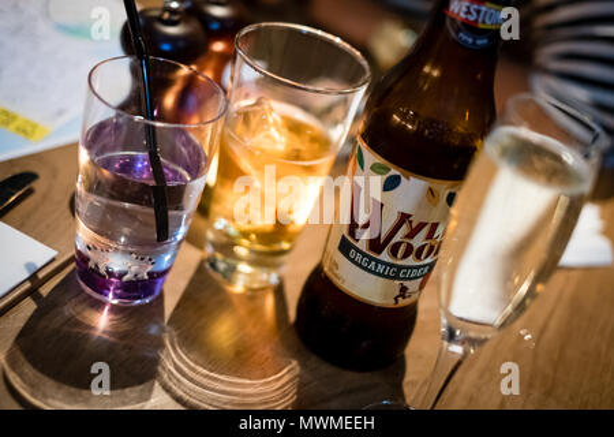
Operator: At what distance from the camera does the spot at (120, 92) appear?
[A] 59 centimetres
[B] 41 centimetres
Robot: A
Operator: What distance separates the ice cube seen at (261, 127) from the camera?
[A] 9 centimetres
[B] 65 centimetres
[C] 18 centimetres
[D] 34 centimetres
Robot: B
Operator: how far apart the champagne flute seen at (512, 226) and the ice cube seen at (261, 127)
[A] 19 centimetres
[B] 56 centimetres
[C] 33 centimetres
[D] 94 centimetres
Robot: A
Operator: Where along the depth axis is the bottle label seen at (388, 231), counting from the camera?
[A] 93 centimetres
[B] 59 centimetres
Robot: B
